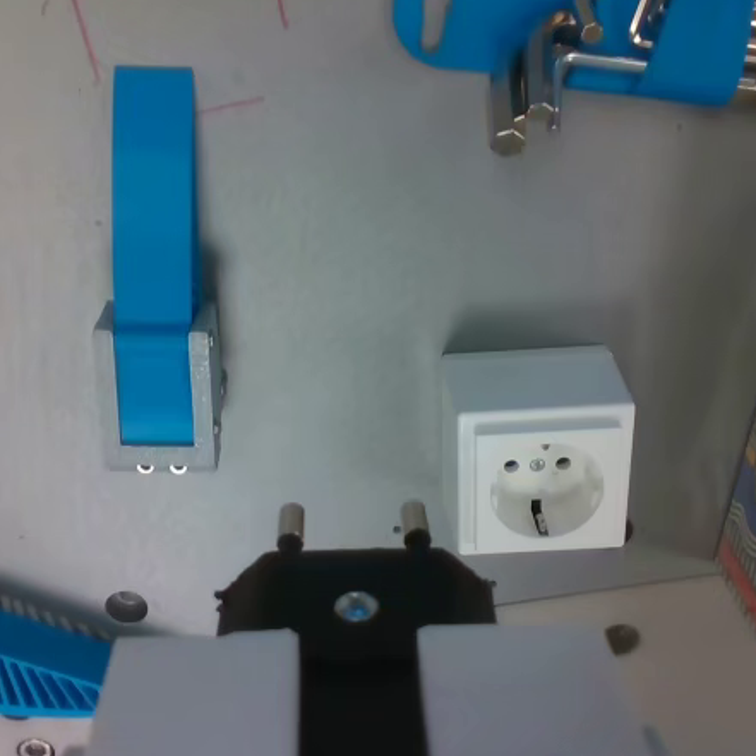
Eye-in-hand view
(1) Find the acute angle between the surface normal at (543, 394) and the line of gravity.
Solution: 87°
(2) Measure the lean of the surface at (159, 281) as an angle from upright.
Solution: 71°
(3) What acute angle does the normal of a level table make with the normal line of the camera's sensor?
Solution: 28°
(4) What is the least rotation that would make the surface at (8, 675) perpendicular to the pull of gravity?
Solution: 6°
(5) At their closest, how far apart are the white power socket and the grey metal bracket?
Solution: 7.9 cm
